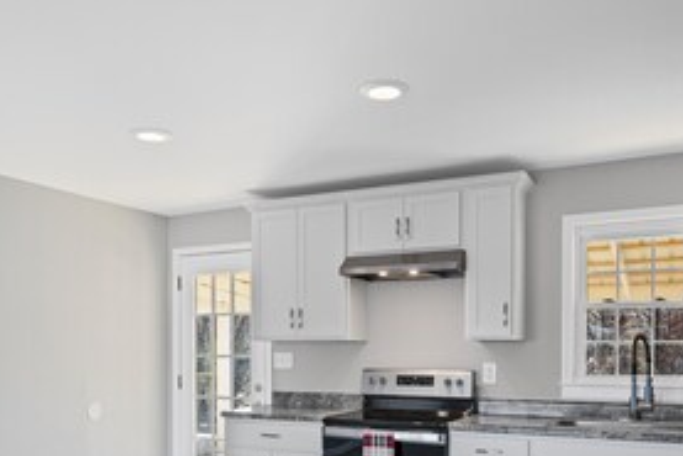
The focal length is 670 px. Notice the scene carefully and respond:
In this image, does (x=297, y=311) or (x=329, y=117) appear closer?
(x=329, y=117)

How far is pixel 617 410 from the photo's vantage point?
3.75 m

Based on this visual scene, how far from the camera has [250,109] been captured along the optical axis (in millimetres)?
3231

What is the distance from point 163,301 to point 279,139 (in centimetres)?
235

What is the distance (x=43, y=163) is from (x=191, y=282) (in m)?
1.67

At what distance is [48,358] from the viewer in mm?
4408

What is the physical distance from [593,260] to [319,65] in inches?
86.6

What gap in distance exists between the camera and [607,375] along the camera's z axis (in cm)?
387

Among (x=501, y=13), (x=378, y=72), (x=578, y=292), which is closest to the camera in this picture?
(x=501, y=13)

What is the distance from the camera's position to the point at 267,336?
4.59 meters

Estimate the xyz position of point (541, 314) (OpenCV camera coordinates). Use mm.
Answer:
(1220, 545, 4057)

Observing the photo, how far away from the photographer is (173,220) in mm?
5562

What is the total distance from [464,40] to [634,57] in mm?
684

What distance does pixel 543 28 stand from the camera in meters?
2.46

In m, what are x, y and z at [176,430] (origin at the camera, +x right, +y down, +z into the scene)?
(-1.34, 1.66, 5.28)

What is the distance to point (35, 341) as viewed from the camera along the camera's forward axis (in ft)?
14.3

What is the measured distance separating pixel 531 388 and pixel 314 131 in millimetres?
2001

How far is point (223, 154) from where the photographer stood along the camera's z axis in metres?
3.89

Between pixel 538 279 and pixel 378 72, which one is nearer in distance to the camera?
pixel 378 72

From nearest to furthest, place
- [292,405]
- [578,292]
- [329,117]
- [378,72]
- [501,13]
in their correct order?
[501,13], [378,72], [329,117], [578,292], [292,405]

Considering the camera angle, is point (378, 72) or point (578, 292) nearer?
point (378, 72)

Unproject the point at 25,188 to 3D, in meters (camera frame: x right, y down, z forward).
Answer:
(-2.02, -0.22, 4.45)

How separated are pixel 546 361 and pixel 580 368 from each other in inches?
8.0
